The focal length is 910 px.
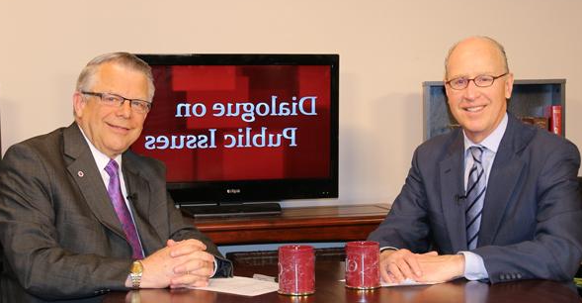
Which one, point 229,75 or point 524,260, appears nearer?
point 524,260

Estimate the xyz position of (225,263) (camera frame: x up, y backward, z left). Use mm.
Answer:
(-333, -2713, 194)

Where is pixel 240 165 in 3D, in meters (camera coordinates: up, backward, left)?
(-0.07, -4.55, 0.25)

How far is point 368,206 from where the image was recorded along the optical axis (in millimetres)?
4746

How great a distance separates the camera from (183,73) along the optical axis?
173 inches

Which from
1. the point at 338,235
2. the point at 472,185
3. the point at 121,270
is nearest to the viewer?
the point at 121,270

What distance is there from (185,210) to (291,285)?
2236 millimetres

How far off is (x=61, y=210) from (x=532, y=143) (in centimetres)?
143

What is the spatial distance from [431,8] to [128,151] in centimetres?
245

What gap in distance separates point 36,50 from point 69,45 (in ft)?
0.52

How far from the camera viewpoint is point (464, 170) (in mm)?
2940

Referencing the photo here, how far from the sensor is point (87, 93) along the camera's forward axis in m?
2.82

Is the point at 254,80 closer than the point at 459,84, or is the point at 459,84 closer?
the point at 459,84

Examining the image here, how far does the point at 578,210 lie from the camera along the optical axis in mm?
2656

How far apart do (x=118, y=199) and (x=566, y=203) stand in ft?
4.39

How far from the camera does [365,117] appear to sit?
193 inches

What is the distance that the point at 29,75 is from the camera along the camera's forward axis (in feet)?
14.5

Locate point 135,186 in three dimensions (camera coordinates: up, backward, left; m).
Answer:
(-0.11, -2.92, 0.50)

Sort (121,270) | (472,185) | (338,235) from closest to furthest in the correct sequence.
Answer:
(121,270) < (472,185) < (338,235)

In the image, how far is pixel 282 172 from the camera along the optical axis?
4591mm

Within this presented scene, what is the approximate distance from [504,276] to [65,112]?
8.77 feet

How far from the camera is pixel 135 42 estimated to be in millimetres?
4539

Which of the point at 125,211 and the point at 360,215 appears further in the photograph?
the point at 360,215
